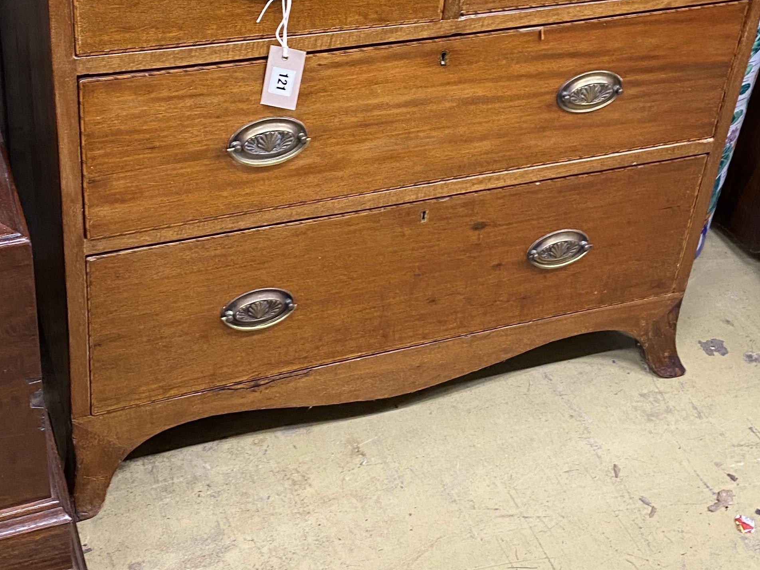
Measure how much further back the floral patterned container near <745, 94> is relative to the paper auction tag near <283, 77>.
Answer:
0.5 m.
How distant is the paper auction tag near <283, 77> from the spot at <358, 181>?
Answer:
0.2 m.
More than 3 m between the camera and the spot at <295, 51>? (yes/no)
Answer:
No.
Tell me how far into the scene the long drawer near <397, 117> sits, measured from the camera.
Answer:
1.9 m.
how far the long drawer near <397, 117> from the floral patterned container near <745, 94>
Answer:
0.6 m.
